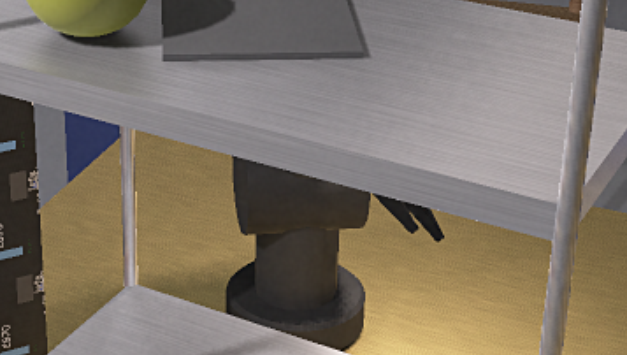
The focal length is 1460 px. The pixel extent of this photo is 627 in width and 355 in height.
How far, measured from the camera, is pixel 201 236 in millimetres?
1444

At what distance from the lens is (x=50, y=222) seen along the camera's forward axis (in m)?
1.456

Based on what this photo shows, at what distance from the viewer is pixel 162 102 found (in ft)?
2.019

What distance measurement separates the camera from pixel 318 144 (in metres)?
0.588

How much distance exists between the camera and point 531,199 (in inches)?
21.84

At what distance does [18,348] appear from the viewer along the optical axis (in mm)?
1101

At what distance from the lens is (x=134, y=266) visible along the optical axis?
2.961 ft
